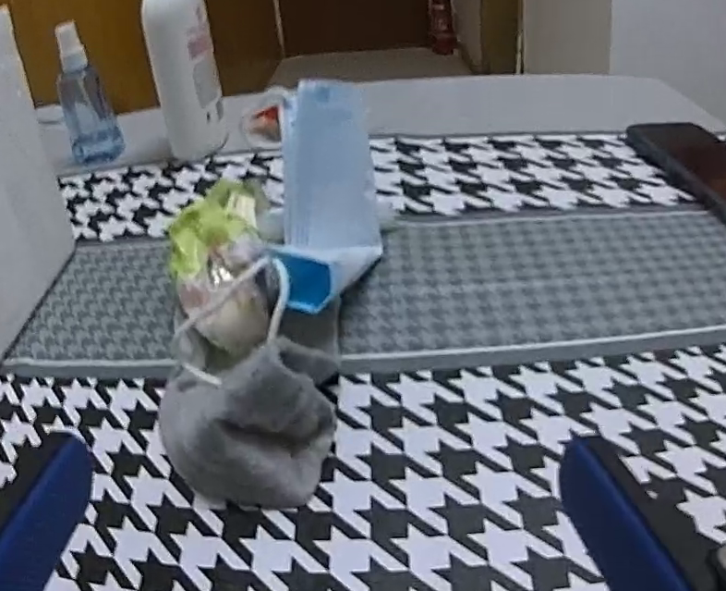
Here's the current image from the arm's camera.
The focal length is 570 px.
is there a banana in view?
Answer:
no, there isn't
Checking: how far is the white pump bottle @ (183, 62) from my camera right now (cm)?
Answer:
37.3 centimeters
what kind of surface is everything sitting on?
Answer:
a table with a black and white houndstooth cover
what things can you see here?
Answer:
there's a blue face mask, a crumpled grey cloth item, a green and clear wrapper, a spray bottle, a white bottle and a dark flat object.
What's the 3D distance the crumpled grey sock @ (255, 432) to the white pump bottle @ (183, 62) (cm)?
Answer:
31.0 centimeters
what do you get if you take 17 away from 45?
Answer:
45 minus 17 is 28.
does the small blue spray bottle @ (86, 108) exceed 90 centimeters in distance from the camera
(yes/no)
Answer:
no
